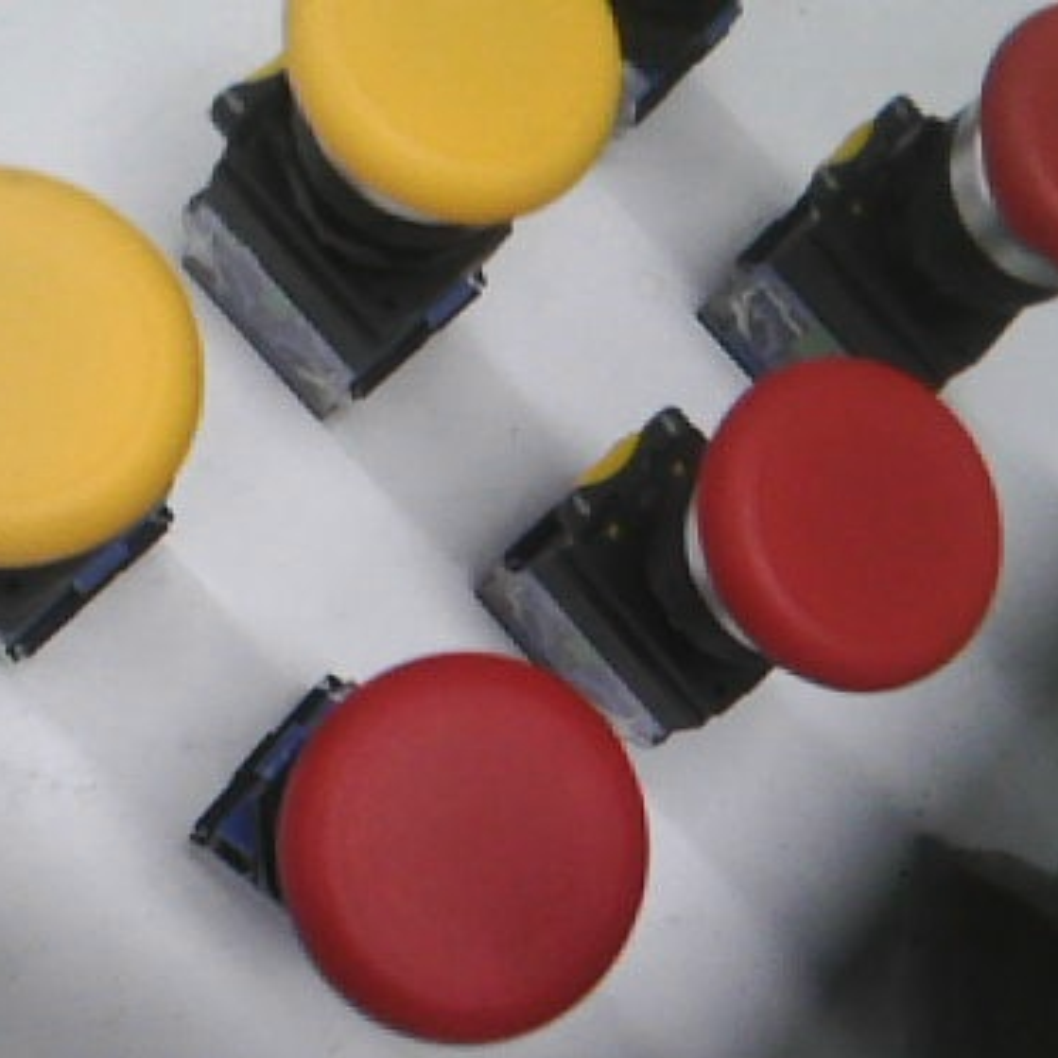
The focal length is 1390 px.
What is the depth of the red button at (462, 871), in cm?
13.4
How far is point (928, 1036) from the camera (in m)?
0.10
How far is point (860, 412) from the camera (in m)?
0.16
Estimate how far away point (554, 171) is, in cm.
15.1
